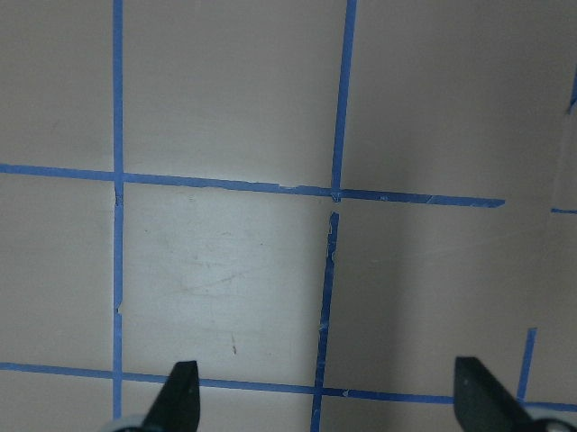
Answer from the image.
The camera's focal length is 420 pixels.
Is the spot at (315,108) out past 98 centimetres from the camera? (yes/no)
no
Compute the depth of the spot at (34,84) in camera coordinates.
about 44.6 centimetres
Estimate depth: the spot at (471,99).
about 44.3 centimetres
